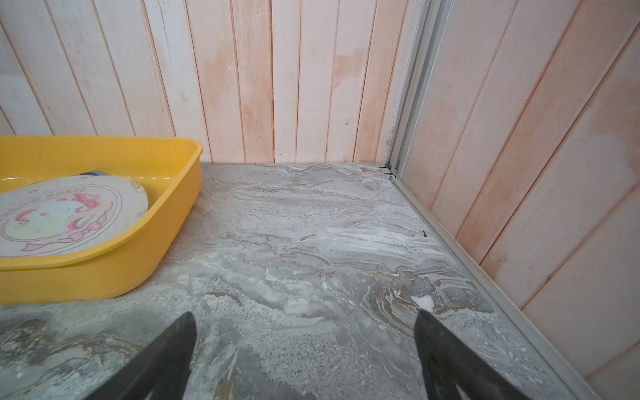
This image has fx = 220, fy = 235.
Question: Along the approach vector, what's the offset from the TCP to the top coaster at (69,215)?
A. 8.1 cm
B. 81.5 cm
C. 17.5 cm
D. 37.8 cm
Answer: C

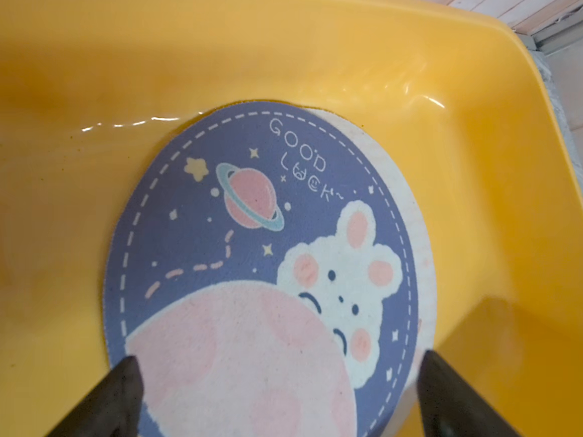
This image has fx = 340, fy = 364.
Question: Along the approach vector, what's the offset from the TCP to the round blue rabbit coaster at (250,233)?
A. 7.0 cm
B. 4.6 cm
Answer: A

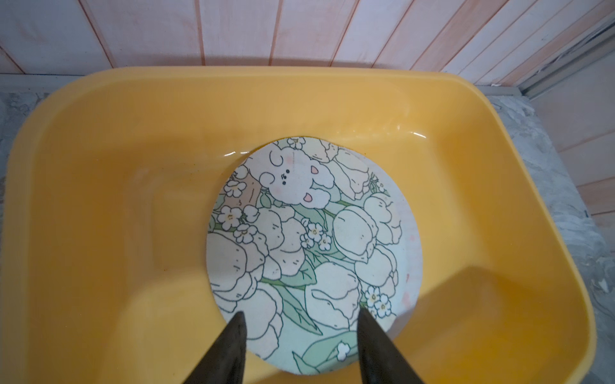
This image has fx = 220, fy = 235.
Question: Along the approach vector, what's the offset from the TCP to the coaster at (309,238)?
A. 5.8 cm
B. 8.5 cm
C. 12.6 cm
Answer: B

